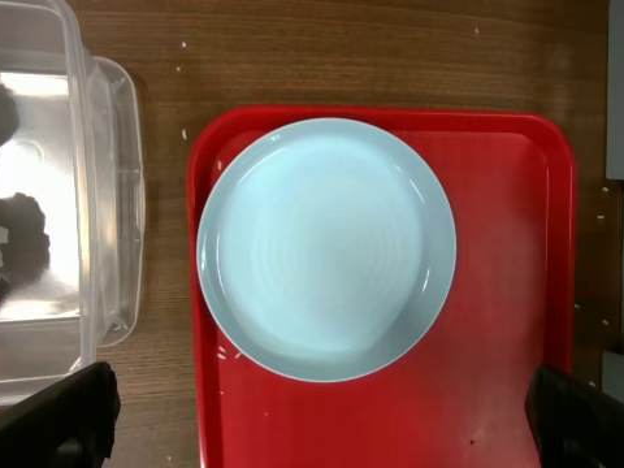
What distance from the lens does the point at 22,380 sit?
28.2cm

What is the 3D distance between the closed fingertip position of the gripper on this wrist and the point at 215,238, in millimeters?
213

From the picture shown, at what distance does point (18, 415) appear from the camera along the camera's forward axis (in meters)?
0.069

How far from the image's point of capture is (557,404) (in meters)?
0.082

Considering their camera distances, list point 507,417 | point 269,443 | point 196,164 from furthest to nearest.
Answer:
point 507,417
point 269,443
point 196,164

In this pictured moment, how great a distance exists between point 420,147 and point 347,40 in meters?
0.096

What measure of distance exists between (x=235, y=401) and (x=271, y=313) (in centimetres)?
7.0

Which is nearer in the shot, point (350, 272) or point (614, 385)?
point (350, 272)

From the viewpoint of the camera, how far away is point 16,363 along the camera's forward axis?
0.925 feet

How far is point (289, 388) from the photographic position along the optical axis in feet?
1.040

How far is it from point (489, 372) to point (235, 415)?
208 millimetres

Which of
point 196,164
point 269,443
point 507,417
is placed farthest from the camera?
point 507,417

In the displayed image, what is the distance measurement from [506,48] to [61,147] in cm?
34.0

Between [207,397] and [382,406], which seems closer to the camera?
[207,397]

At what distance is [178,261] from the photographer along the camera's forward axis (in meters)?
0.301

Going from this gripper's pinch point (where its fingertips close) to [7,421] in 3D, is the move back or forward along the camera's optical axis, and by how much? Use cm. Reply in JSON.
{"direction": "back", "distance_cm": 2.8}

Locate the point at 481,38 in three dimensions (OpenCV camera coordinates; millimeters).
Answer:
(135, -156, 331)

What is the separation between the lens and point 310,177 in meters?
0.307

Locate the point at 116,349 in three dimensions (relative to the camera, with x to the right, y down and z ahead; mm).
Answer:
(-137, 80, 297)

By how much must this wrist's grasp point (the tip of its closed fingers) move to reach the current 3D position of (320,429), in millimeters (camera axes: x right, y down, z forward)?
(5, 117, 229)

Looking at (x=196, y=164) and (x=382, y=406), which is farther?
(x=382, y=406)

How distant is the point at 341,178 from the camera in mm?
311

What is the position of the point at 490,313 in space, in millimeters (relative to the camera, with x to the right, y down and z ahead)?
(148, 66, 344)

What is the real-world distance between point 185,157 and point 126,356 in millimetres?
145

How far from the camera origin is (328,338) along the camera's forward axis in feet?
1.036

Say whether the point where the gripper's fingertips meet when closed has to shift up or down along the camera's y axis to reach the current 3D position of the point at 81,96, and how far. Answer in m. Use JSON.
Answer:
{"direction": "up", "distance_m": 0.094}
